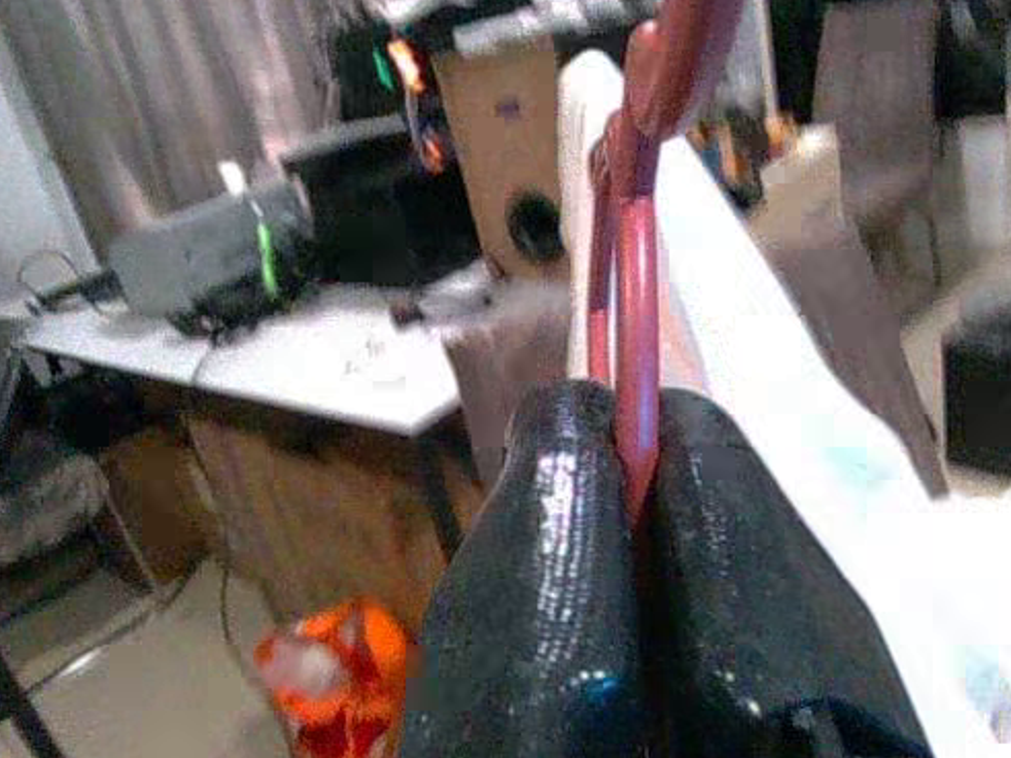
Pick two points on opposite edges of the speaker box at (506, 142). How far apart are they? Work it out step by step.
Actual size: about 32.6 cm
Endpoints: (494, 54), (526, 277)
Size in the image = sqrt((526 - 494)^2 + (277 - 54)^2) = 225 px
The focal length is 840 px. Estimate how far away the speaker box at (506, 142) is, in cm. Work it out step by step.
Distance from the camera = focal length * actual size / size in the image = 840 * 32.6 / 225 = 121.7 cm
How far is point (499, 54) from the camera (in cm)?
111.1
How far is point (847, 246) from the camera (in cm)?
71.0
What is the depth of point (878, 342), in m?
0.711
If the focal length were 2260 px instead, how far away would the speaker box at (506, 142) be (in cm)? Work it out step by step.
Distance from the camera = focal length * actual size / size in the image = 2260 * 32.6 / 225 = 327.4 cm
